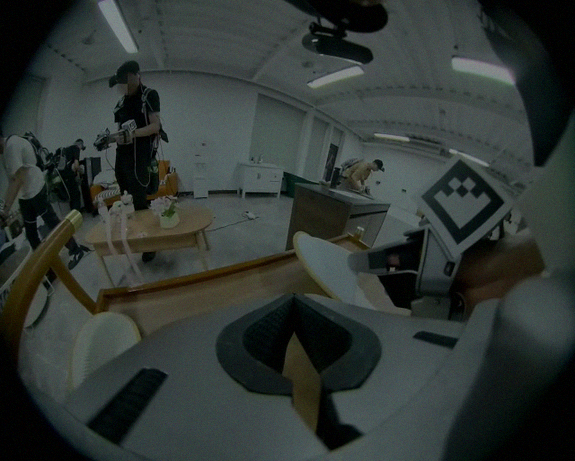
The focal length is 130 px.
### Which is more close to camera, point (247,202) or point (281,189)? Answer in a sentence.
Looking at point (247,202) and point (281,189), the camera sits closer to point (247,202).

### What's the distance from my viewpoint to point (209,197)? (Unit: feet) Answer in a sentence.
Looking through the camera, point (209,197) is about 8.5 ft away.

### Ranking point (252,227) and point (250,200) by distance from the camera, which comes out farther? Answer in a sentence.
Of the pair point (252,227) and point (250,200), the one farther out is point (250,200).

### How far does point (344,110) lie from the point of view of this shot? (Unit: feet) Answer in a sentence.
Looking through the camera, point (344,110) is about 10.2 ft away.

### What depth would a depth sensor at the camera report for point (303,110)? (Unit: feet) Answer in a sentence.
The depth at point (303,110) is 10.2 ft.

